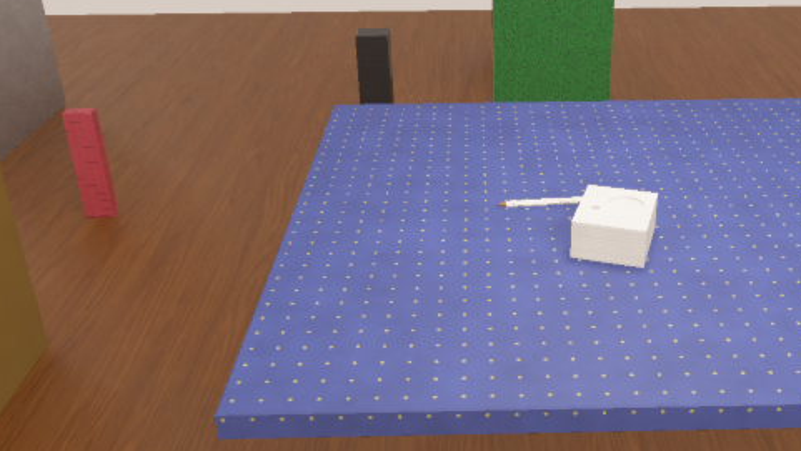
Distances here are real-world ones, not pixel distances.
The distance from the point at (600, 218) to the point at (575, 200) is 5.2 inches.
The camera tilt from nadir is 62 degrees.
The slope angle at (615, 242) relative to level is 90 degrees.
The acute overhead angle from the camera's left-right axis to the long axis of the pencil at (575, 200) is 1 degree.
